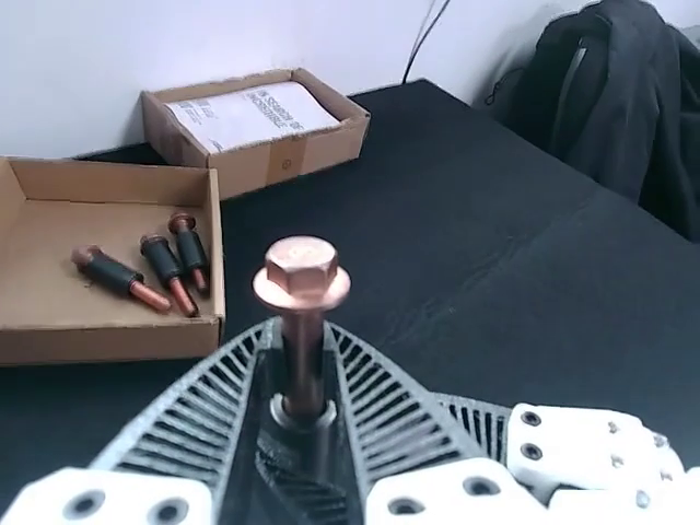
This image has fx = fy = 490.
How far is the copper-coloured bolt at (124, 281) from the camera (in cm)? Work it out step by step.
True span ≈ 7.5 cm
Edges: (73, 249), (168, 309)
Span in the image = √((168 - 73)² + (309 - 249)²) = 112 px
Depth = focal length · true span / span in the image = 490 · 7.5 / 112 = 32.8 cm
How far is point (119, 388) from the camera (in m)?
0.29
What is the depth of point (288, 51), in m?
0.55
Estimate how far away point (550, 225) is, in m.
0.51
